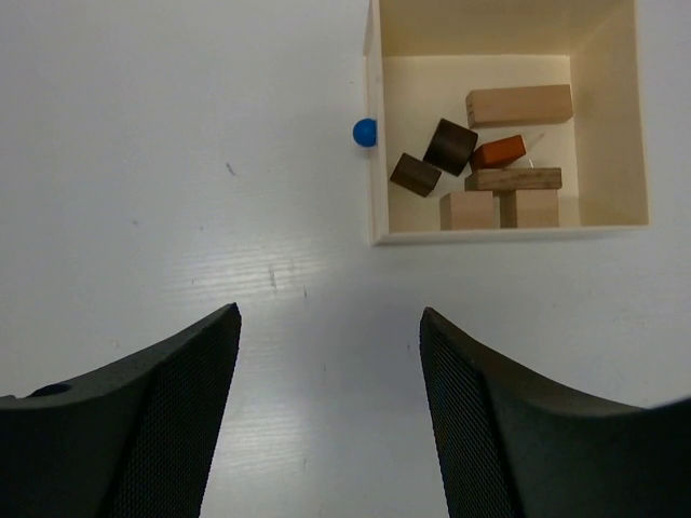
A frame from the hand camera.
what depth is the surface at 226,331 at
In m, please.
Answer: It's roughly 0.132 m from the lens.
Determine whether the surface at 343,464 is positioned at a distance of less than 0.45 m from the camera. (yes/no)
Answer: yes
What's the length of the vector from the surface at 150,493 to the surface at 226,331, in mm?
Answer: 55 mm or so.
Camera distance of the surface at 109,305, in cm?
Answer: Around 30.7 cm.
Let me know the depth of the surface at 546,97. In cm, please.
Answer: It's 30.8 cm away.
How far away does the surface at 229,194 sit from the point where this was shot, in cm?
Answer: Looks like 31.3 cm.
